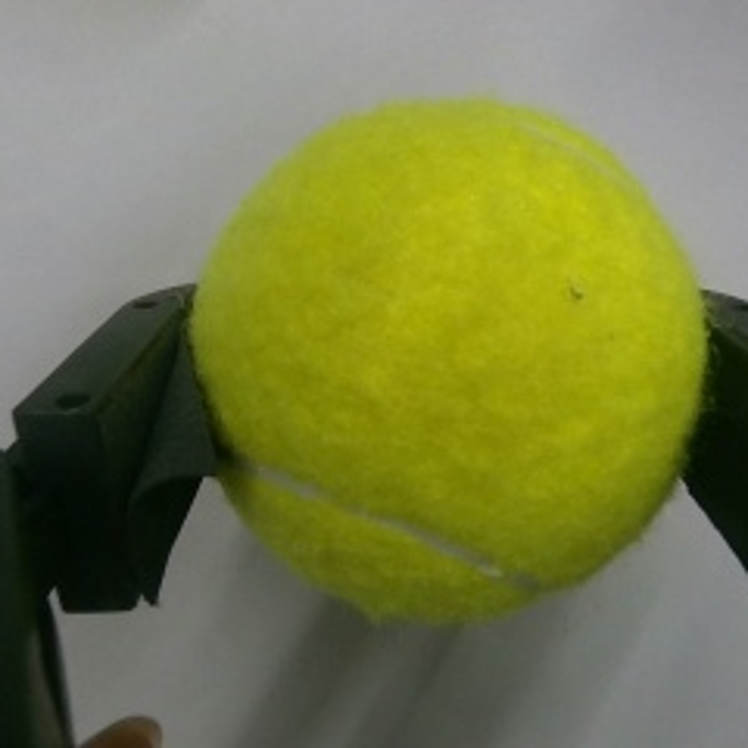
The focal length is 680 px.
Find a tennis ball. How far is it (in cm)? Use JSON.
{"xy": [450, 310], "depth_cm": 6.9}
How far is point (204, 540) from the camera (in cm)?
12.2
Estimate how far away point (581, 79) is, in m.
0.153
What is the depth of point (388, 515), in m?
0.073
